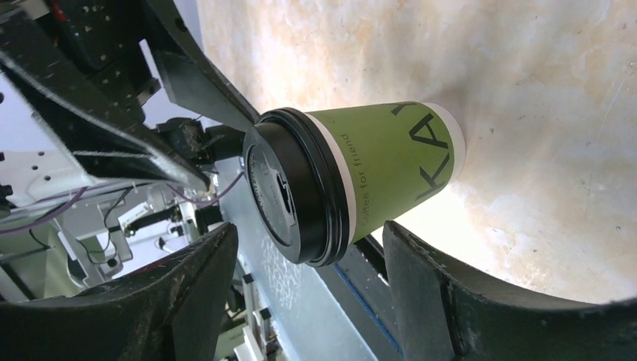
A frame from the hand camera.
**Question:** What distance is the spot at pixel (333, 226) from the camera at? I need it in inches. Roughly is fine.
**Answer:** 6 inches.

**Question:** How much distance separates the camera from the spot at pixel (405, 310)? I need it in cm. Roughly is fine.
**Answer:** 11 centimeters.

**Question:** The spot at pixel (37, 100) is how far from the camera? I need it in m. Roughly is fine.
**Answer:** 0.16 meters.

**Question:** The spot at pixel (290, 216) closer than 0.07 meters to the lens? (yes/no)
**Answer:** No.

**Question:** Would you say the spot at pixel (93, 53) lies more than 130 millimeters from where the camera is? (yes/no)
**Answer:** Yes.

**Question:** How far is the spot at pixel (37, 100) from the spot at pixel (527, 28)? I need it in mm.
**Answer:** 244 millimeters.

